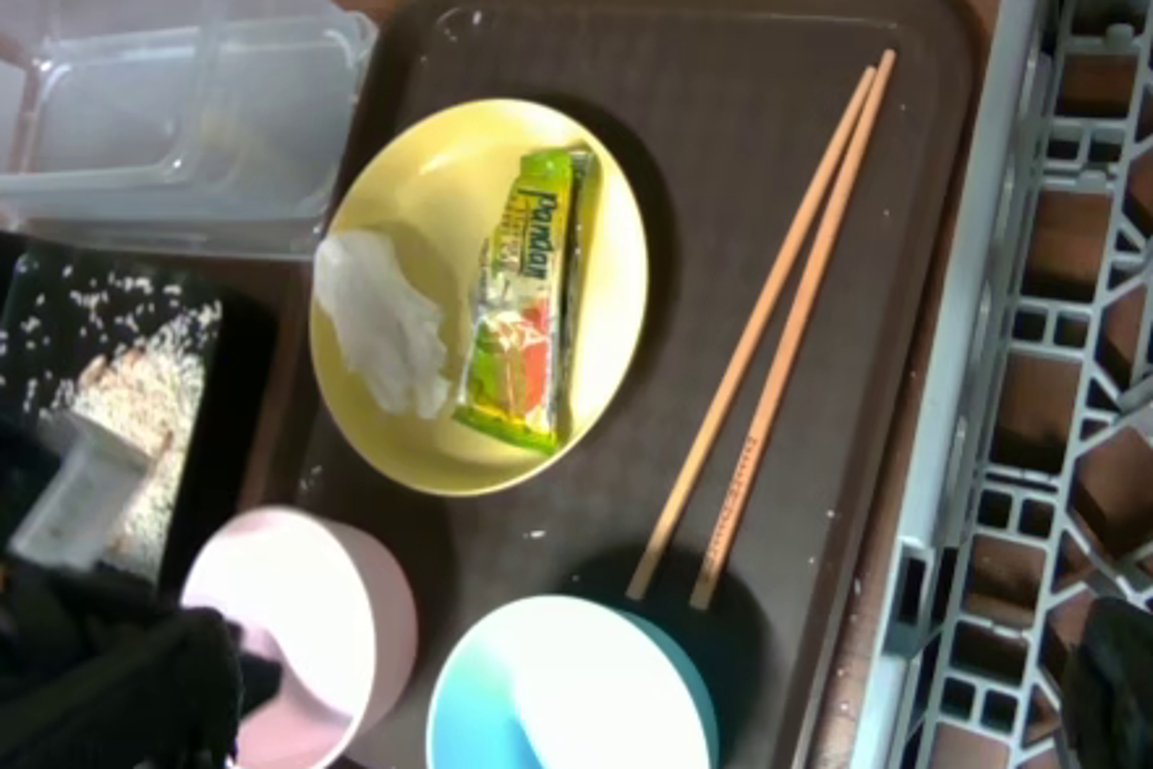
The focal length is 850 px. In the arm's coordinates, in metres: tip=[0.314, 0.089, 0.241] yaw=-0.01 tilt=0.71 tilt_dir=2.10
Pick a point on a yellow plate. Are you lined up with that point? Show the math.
Yellow plate: pixel (427, 194)
Going straight down, the gripper lands at: (905, 566)
Error right in the image ≈ -0.223 m
Error up in the image ≈ 0.175 m
Image right, in the arm's axes = (cos(yaw), sin(yaw)) = (cos(-0.01), sin(-0.01)) = (1.000, -0.010)
Image up, in the arm's axes = (-sin(yaw), cos(yaw)) = (0.010, 1.000)
Move = error right · image right + error up · image up = -0.223 · (1.000, -0.010) + 0.175 · (0.010, 1.000) = (-0.221, 0.177) m
Goal = tip + move = (0.314, 0.089) + (-0.221, 0.177) = (0.093, 0.266) m
Length of the move = √((-0.221)² + 0.177²) = 0.283 m
Lined up (within 0.02 m)? 0.283 ≥ 0.02, so no
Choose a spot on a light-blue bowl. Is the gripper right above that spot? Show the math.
Light-blue bowl: pixel (573, 712)
Going straight down, the gripper lands at: (905, 566)
Error right in the image ≈ -0.136 m
Error up in the image ≈ -0.065 m
Image right, in the arm's axes = (cos(yaw), sin(yaw)) = (cos(-0.01), sin(-0.01)) = (1.000, -0.010)
Image up, in the arm's axes = (-sin(yaw), cos(yaw)) = (0.010, 1.000)
Move = error right · image right + error up · image up = -0.136 · (1.000, -0.010) + (-0.065) · (0.010, 1.000) = (-0.137, -0.064) m
Goal = tip + move = (0.314, 0.089) + (-0.137, -0.064) = (0.177, 0.025) m
Length of the move = √((-0.137)² + (-0.064)²) = 0.151 m
Lined up (within 0.02 m)? 0.151 ≥ 0.02, so no
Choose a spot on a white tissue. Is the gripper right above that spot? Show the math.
White tissue: pixel (388, 320)
Going straight down, the gripper lands at: (905, 566)
Error right in the image ≈ -0.226 m
Error up in the image ≈ 0.107 m
Image right, in the arm's axes = (cos(yaw), sin(yaw)) = (cos(-0.01), sin(-0.01)) = (1.000, -0.010)
Image up, in the arm's axes = (-sin(yaw), cos(yaw)) = (0.010, 1.000)
Move = error right · image right + error up · image up = -0.226 · (1.000, -0.010) + 0.107 · (0.010, 1.000) = (-0.225, 0.109) m
Goal = tip + move = (0.314, 0.089) + (-0.225, 0.109) = (0.089, 0.198) m
Length of the move = √((-0.225)² + 0.109²) = 0.250 m
Lined up (within 0.02 m)? 0.250 ≥ 0.02, so no
